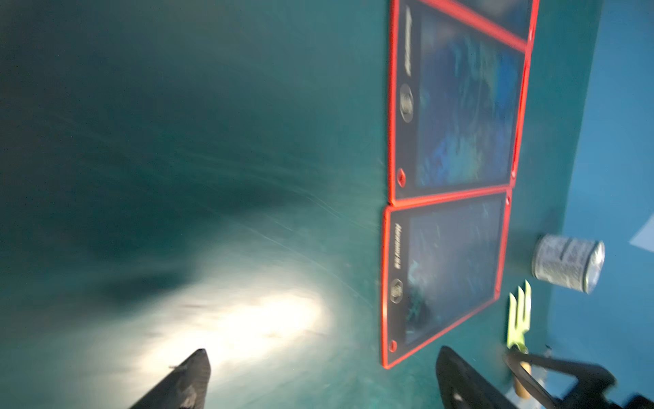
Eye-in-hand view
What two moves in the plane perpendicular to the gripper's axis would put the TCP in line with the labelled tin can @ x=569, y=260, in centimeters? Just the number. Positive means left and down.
-35.1, 10.7
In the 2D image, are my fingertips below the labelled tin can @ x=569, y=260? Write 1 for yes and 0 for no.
1
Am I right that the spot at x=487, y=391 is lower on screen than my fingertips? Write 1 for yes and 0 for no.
1
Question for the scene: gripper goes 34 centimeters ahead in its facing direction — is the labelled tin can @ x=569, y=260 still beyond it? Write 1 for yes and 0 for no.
0
